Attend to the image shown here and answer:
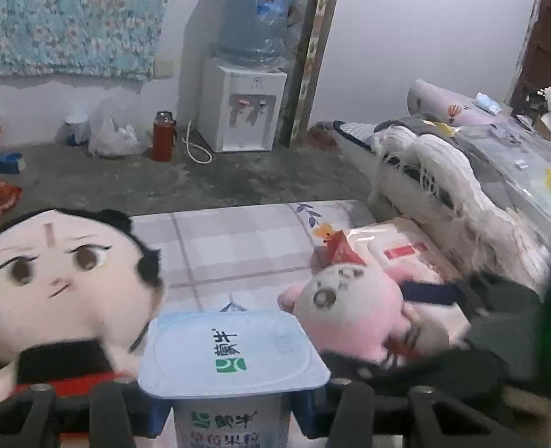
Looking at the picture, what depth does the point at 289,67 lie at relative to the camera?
1436 millimetres

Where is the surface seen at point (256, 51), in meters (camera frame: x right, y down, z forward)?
(-0.052, -0.636, 1.308)

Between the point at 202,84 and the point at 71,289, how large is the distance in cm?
140.9

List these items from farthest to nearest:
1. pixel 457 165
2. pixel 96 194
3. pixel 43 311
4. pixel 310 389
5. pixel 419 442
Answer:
1. pixel 96 194
2. pixel 457 165
3. pixel 43 311
4. pixel 310 389
5. pixel 419 442

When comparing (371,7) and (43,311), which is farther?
(371,7)

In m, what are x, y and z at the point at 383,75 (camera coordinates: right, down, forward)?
(0.529, -0.720, 1.709)

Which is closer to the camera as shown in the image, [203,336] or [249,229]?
[203,336]

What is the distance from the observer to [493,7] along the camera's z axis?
1691mm

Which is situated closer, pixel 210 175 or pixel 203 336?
pixel 203 336

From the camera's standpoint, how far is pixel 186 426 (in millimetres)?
100

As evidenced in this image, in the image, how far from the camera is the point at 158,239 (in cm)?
38.5

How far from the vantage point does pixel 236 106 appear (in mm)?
1395

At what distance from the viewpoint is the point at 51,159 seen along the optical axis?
1.279 meters

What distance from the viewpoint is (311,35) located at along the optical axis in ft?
4.513

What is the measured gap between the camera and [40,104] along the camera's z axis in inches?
49.86

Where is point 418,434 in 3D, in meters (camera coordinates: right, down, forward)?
(0.033, 0.044, 0.070)

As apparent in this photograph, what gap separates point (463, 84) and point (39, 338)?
2304 millimetres

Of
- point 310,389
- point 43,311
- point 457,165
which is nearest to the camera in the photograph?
point 310,389

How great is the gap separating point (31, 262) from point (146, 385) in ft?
0.517

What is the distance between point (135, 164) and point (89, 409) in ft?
4.490

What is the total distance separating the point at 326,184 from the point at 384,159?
3.275ft

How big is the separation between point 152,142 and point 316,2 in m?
0.836

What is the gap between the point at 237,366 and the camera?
0.106 m
